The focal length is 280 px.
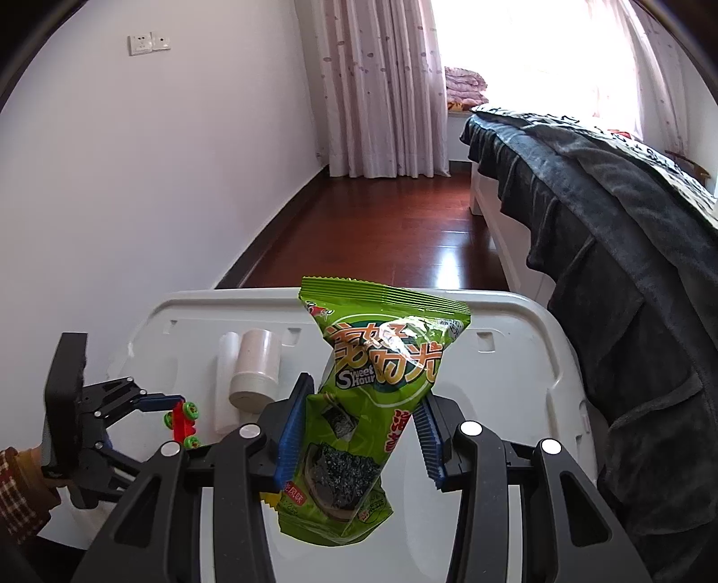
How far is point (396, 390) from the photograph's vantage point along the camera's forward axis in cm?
8.5

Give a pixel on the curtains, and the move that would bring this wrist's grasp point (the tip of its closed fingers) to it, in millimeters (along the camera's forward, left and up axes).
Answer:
(382,90), offset (1140, -122, 1370)

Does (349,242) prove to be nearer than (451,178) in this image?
Yes

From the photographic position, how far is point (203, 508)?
0.587 ft

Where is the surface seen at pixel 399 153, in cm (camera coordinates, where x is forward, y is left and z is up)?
(157.6, -24.6, 103.0)

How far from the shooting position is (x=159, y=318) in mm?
381

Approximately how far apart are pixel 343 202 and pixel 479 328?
1.385 m

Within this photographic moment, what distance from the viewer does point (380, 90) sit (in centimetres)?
127.0

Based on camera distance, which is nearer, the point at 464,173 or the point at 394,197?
the point at 394,197

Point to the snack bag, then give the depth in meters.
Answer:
(359, 404), 0.090 meters

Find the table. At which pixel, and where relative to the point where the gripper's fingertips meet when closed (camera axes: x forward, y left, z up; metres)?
(516,359), offset (0.131, -0.165, -0.015)

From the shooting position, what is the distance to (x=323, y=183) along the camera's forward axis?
1.729 meters

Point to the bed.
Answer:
(606,215)

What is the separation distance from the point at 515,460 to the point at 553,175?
0.475 metres

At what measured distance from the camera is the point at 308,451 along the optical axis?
0.310ft

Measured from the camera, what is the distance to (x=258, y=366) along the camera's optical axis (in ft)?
0.793

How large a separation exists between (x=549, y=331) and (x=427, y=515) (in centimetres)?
23.7

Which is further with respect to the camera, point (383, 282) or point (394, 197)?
point (394, 197)

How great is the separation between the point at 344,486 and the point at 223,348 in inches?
10.32

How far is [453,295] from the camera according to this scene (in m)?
0.327

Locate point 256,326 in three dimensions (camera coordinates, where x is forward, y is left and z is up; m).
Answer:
(0.344, 0.137, -0.019)
